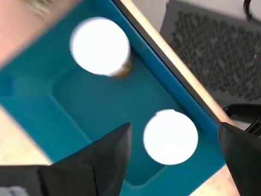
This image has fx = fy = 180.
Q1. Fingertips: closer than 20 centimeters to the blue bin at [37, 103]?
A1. Yes

